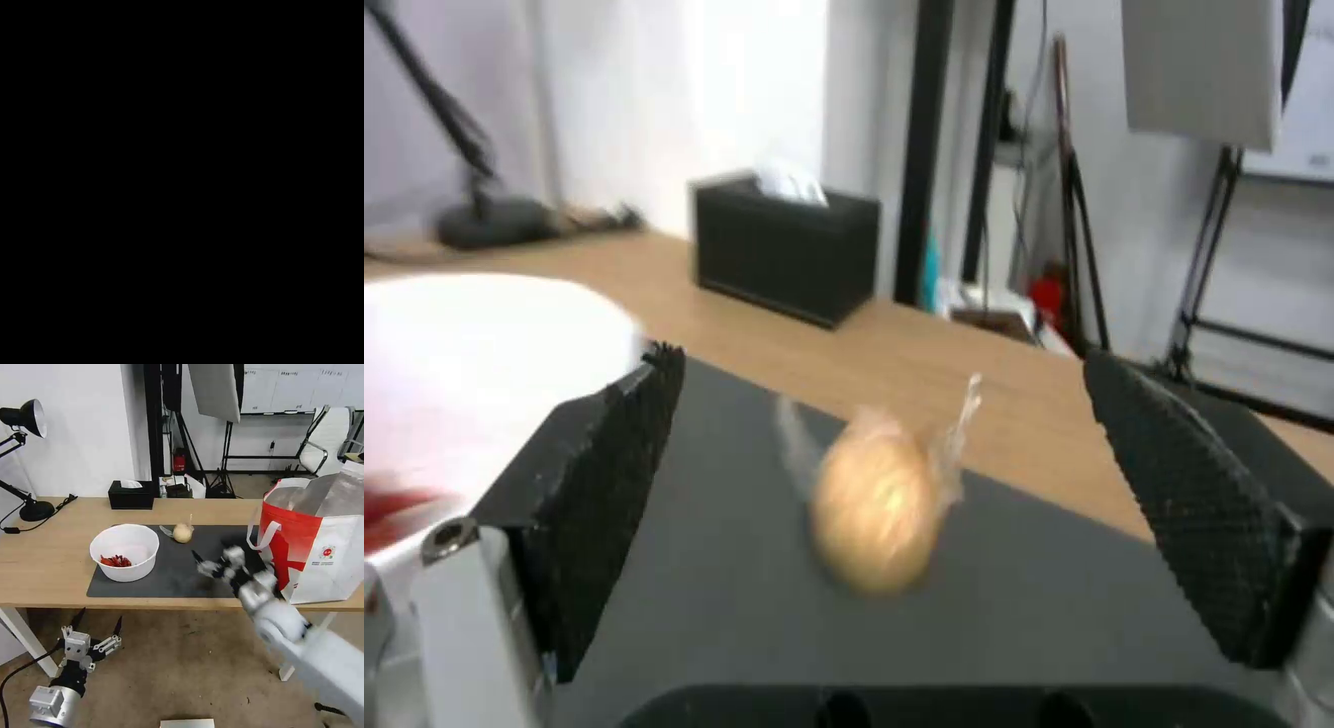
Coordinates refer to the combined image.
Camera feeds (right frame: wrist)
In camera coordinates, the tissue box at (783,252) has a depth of 0.563 m.
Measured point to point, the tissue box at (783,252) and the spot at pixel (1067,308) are 2.291 m apart.
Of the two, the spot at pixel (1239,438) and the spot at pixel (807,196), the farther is the spot at pixel (807,196).
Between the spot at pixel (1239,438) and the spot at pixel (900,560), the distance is 0.212 m.
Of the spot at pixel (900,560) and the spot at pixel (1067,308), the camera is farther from the spot at pixel (1067,308).
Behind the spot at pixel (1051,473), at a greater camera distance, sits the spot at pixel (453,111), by 0.289 m.
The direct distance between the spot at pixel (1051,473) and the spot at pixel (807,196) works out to 0.364 m.
